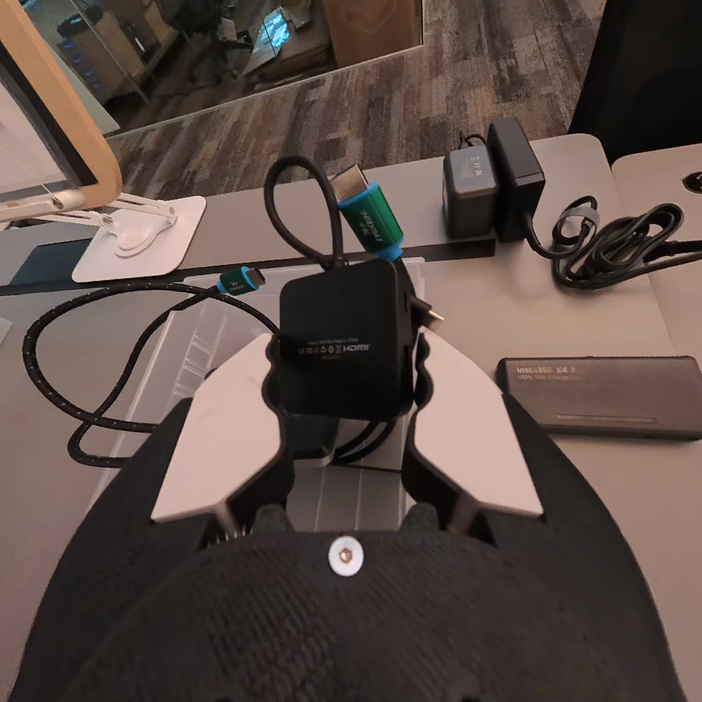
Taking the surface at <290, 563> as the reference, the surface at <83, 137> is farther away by 23 cm.
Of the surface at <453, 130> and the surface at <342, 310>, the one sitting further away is the surface at <453, 130>.
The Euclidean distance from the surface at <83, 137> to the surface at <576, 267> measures 49 cm.
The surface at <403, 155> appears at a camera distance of 153 cm.
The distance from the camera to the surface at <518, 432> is 8 cm.
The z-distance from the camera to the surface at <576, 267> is 28 cm.
